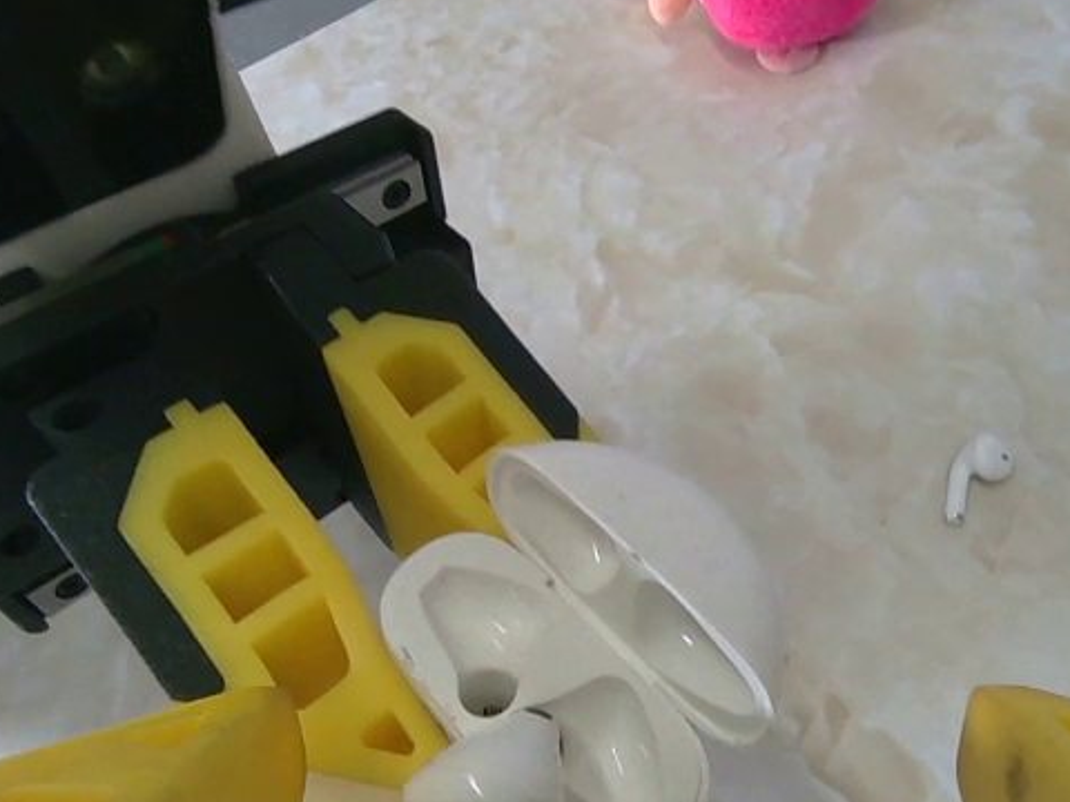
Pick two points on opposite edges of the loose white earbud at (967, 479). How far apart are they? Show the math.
True size ≈ 3.0 cm
Edge pixels: (943, 504), (1004, 442)
Size in the image = √((1004 - 943)² + (504 - 442)²) = 87 px
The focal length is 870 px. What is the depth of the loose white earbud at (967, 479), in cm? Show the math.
Depth = focal length · true size / size in the image = 870 · 3.0 / 87 = 30.0 cm
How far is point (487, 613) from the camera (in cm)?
10.7
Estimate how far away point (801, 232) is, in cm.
37.1
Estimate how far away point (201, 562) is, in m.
0.11
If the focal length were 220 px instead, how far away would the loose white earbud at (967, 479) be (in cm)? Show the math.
Depth = focal length · true size / size in the image = 220 · 3.0 / 87 = 7.6 cm
